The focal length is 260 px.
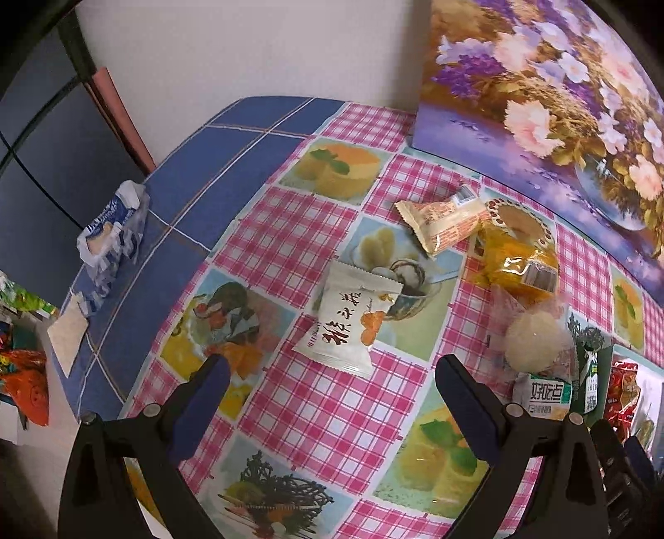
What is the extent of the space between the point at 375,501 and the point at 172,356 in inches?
9.28

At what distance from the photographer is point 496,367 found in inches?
7.22

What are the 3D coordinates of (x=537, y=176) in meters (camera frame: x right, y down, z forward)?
(0.271, -0.142, 0.228)

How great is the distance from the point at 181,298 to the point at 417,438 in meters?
0.270

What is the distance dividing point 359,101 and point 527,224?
1.174ft

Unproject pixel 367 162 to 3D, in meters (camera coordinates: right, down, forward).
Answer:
(0.047, -0.159, 0.303)

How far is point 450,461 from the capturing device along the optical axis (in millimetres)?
156

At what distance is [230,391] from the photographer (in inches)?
7.93

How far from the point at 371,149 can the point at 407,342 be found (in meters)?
0.260

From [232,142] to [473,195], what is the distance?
0.386 m

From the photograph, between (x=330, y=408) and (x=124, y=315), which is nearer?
(x=330, y=408)

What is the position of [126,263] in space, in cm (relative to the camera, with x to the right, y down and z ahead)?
(-30.0, -3.1, 28.5)

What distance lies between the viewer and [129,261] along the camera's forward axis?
28.5 centimetres

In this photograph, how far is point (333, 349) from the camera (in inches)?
7.55

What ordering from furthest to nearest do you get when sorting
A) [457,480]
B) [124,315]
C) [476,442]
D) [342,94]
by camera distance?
[342,94]
[124,315]
[457,480]
[476,442]

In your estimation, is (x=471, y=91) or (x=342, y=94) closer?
(x=471, y=91)

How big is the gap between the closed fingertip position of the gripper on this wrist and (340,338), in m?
0.064

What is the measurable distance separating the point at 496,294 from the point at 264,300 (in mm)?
212

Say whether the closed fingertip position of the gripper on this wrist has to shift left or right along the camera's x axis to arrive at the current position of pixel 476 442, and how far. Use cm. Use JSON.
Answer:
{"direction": "right", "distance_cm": 5.2}

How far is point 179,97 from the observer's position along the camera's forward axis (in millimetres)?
555

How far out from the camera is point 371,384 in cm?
19.4

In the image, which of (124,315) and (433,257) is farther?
(124,315)

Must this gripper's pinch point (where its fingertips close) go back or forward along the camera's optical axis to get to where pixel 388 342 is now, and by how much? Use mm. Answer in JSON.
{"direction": "forward", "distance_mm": 77}

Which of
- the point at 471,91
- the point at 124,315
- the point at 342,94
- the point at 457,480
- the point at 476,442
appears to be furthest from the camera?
the point at 342,94

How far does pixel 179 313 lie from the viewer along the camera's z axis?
9.47 inches

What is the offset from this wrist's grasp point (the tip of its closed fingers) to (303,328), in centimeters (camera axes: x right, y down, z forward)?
(-2.4, 0.3, 9.1)

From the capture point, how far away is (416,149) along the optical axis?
31.1cm
